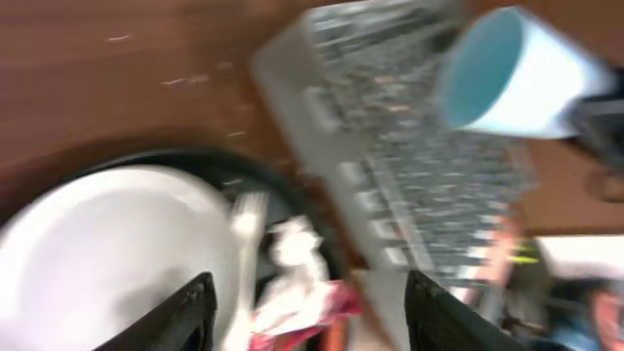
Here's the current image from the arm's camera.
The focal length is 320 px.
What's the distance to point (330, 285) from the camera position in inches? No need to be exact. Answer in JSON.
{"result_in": 15}
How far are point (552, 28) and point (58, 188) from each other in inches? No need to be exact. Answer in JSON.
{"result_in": 38}
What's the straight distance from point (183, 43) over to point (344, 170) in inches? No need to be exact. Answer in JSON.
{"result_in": 9}
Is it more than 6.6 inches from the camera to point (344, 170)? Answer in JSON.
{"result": true}
